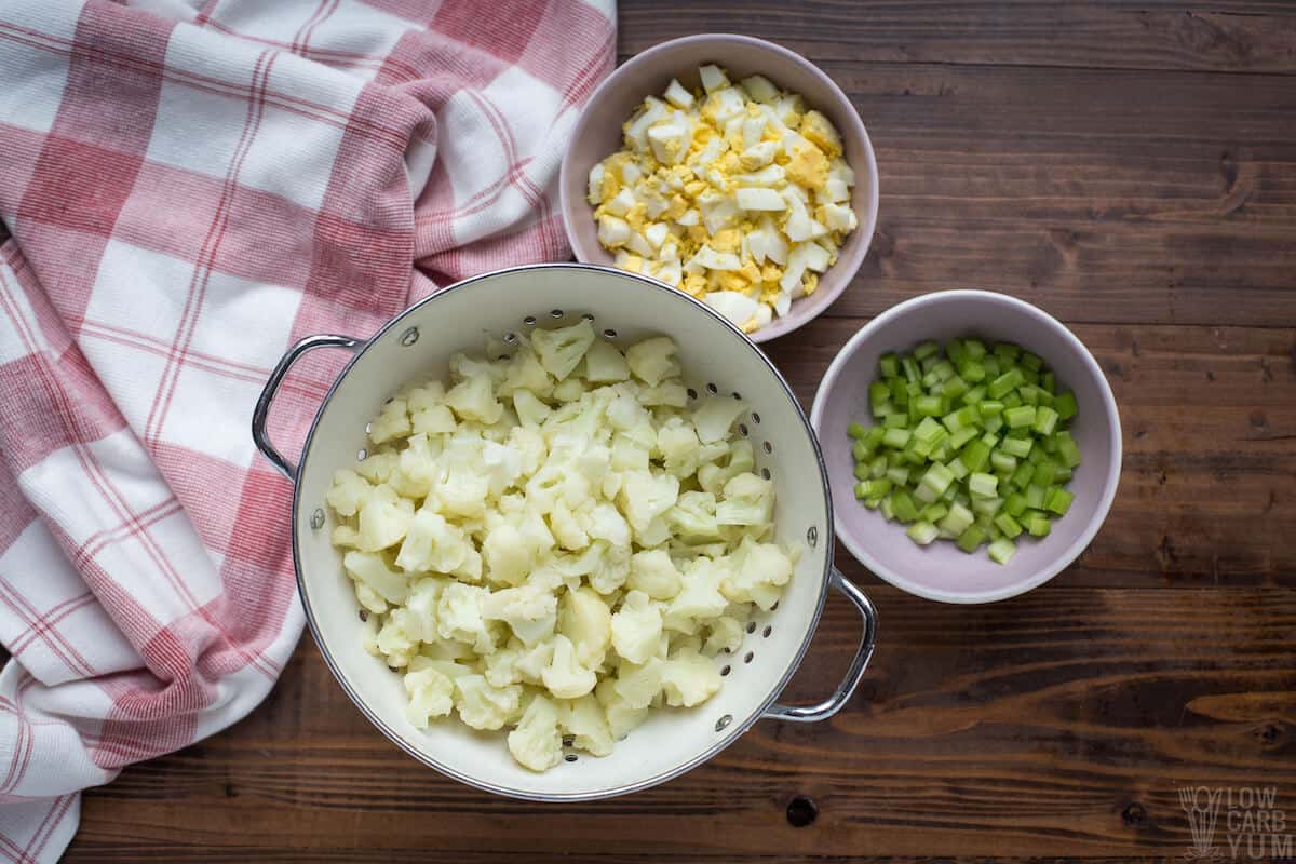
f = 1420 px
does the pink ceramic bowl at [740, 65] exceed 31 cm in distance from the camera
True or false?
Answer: True
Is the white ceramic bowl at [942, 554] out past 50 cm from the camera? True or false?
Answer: True
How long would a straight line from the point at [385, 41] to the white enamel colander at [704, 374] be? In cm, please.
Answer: 22.4
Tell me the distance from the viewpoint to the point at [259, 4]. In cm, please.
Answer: 67.9
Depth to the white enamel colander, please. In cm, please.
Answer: 64.1
